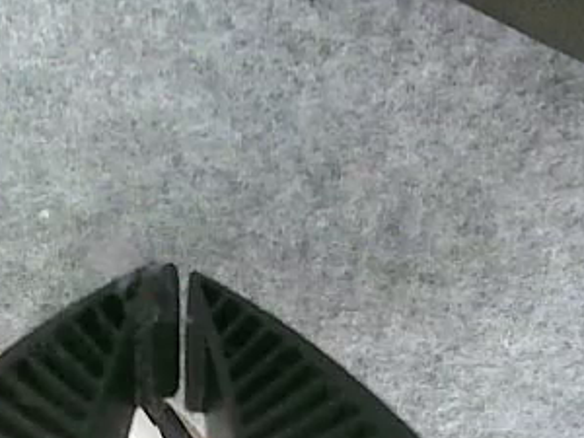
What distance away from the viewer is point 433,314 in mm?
243

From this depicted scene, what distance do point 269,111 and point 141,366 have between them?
0.338ft

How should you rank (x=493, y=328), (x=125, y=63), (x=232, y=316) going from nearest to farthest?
(x=232, y=316) < (x=125, y=63) < (x=493, y=328)

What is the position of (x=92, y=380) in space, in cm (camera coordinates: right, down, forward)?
(-2.4, 2.0, 10.8)

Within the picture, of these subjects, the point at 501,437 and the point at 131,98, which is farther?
the point at 501,437

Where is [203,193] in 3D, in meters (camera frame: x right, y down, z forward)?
(-0.022, -0.006, 0.222)

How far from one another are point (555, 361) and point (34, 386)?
181 mm

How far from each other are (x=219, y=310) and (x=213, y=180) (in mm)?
100

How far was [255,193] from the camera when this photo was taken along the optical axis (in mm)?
222

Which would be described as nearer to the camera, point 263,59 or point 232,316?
point 232,316

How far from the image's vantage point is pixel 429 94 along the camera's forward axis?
21.1cm

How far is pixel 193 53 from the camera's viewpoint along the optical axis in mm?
203

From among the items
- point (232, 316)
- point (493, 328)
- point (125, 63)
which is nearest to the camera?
point (232, 316)

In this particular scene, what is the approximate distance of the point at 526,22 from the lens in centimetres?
16.5

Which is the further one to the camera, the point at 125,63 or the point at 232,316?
the point at 125,63

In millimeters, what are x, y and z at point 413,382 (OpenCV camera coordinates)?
(34, 46, 254)

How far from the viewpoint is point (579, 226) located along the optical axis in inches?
9.08

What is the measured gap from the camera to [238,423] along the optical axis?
0.101 meters

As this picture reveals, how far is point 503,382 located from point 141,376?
158 millimetres

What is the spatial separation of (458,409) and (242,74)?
0.119m

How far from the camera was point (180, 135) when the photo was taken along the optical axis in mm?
214

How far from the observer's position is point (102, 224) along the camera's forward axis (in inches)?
8.87

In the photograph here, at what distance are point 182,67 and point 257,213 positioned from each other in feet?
0.144
